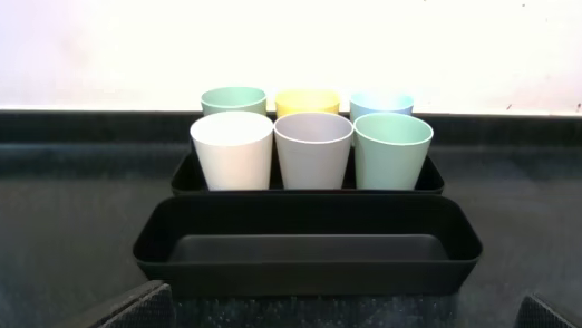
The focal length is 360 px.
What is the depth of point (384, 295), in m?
0.285
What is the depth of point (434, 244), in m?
0.344
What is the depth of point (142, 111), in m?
0.464
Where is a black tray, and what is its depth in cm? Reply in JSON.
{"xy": [228, 244], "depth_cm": 33.4}
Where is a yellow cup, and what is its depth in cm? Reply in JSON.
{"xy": [294, 99], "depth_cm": 44.4}
